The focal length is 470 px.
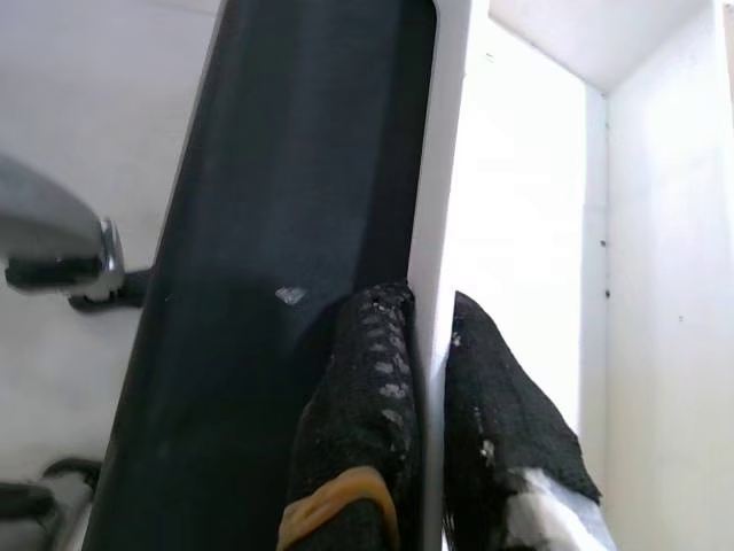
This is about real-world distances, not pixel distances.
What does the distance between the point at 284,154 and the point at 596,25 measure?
0.435ft

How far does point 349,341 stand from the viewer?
7.0 centimetres

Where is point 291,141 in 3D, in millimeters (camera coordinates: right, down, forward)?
(-21, -36, 131)

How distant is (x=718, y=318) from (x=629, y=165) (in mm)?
68

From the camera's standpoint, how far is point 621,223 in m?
0.178

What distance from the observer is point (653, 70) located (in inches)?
7.09

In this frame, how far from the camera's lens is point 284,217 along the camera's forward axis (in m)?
0.121

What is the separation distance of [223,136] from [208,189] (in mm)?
17

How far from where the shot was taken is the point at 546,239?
0.167 m

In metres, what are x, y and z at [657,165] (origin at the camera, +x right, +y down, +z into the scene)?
(0.107, -0.038, 0.170)

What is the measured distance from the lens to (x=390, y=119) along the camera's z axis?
14.1 centimetres

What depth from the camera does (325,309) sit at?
11.4 cm

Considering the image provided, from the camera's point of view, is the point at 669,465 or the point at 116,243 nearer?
the point at 669,465

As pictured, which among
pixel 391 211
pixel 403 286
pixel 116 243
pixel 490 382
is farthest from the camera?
pixel 116 243

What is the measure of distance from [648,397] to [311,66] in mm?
154

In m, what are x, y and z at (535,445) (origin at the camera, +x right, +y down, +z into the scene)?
(0.021, 0.022, 0.057)

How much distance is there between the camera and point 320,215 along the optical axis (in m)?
0.124

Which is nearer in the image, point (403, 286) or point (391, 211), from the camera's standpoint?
point (403, 286)

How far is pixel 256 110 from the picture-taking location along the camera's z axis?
130 mm

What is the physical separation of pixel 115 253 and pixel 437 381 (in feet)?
1.639

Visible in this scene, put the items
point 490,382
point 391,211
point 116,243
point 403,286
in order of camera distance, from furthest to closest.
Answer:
point 116,243, point 391,211, point 403,286, point 490,382

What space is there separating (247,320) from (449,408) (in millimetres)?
60

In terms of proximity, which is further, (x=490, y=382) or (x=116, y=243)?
(x=116, y=243)
